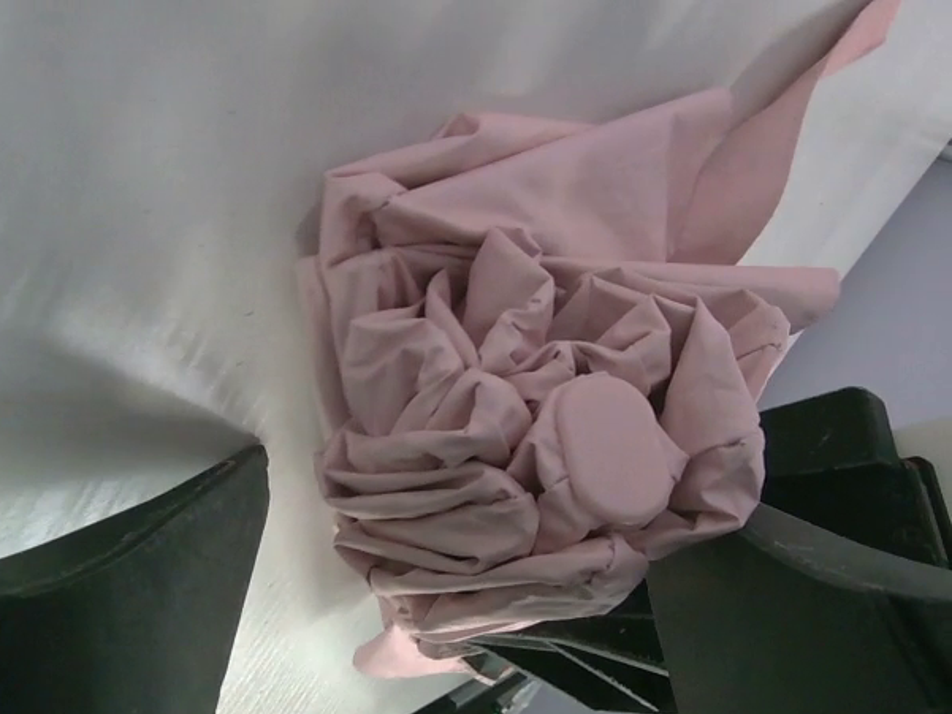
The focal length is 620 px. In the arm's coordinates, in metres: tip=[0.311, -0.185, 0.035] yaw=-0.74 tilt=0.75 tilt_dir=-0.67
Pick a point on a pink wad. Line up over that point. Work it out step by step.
Pink wad: at (517, 494)
Where the gripper would land: (366, 388)
Offset right in the image ≈ -0.015 m (measured parallel to the ground, though from here the point appears right of the landing spot)
Offset up in the image ≈ 0.040 m (measured parallel to the ground, though from here the point appears below the landing spot)
Image right, in the arm's axes = (cos(yaw), sin(yaw)) = (cos(-0.74), sin(-0.74)) = (0.738, -0.674)
Image up, in the arm's axes = (-sin(yaw), cos(yaw)) = (0.674, 0.738)
Move = offset right × image right + offset up × image up = -0.015 × (0.738, -0.674) + 0.040 × (0.674, 0.738) = (0.016, 0.040) m
Goal = tip + move = (0.311, -0.185) + (0.016, 0.040) = (0.327, -0.145) m
Distance to move = √(0.016² + 0.040²) = 0.043 m
Lined up already (within 0.02 m)? 0.043 ≥ 0.02, so no
